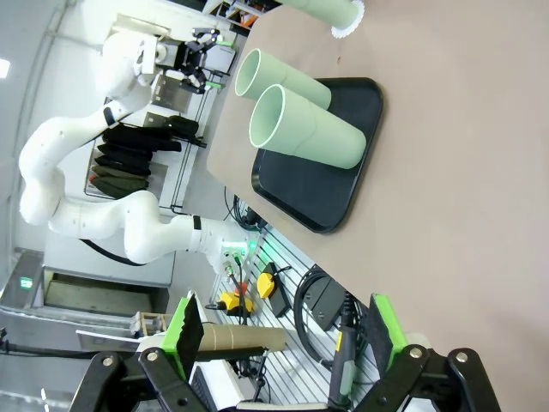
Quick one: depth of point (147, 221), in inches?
I'd estimate 31.0 in.
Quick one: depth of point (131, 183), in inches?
I'd estimate 119.6 in.
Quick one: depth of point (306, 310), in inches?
I'd estimate 25.2 in.
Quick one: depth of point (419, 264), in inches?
I'd estimate 13.5 in.
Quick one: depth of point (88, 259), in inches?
I'd estimate 134.2 in.
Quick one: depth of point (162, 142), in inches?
I'd estimate 117.8 in.
